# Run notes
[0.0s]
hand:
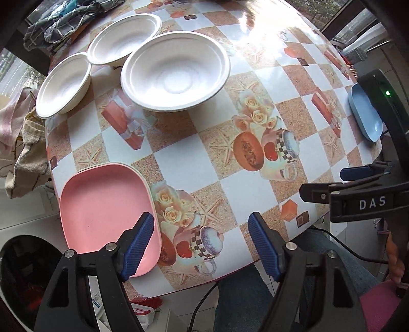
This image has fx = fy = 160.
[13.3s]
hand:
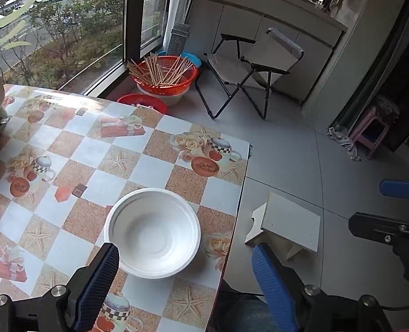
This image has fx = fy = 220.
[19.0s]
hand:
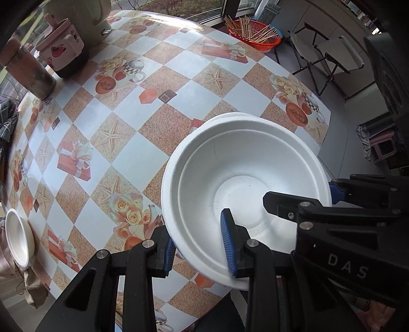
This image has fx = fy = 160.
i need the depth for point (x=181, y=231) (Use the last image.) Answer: Roughly 8.8 cm.
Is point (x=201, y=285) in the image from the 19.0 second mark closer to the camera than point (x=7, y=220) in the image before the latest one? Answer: Yep.
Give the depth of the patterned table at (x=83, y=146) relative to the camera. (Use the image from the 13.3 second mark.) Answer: Roughly 38.3 cm.
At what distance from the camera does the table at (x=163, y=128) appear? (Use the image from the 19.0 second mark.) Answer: Roughly 21.9 cm.
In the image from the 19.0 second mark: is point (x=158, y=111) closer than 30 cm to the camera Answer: Yep.
